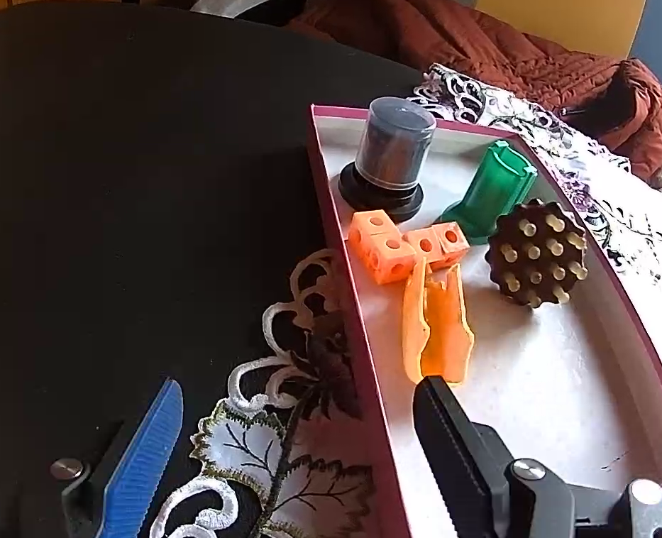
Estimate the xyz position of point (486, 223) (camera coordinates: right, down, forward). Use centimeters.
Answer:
(10.2, -3.0, 27.3)

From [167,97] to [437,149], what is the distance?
0.757 feet

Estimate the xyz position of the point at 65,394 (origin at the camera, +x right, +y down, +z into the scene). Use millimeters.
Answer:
(-118, 57, 164)

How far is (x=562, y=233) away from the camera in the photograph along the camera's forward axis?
0.224m

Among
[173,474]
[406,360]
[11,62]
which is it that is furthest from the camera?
[11,62]

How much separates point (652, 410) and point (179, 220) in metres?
0.312

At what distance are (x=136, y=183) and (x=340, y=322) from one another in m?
0.159

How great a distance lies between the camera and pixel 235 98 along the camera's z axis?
0.349 metres

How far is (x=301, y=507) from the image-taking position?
0.156 metres

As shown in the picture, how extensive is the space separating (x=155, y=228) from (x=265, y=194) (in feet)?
0.242

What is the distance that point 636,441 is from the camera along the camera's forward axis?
0.656 ft

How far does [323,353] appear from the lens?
0.207m

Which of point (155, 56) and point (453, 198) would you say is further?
point (155, 56)

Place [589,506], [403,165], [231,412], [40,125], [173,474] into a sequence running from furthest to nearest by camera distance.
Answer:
[40,125]
[403,165]
[231,412]
[173,474]
[589,506]

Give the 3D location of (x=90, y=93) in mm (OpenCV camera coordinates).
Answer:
(-211, -157, 323)

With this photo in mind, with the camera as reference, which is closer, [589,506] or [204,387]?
[589,506]

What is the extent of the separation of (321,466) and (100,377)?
0.106m

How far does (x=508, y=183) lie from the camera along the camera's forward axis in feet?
0.822

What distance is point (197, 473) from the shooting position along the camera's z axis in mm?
157

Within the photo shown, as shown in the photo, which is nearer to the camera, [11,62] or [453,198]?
[453,198]

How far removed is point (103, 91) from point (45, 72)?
0.311ft

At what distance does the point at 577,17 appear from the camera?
29.07 inches

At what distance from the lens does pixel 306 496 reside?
159 millimetres
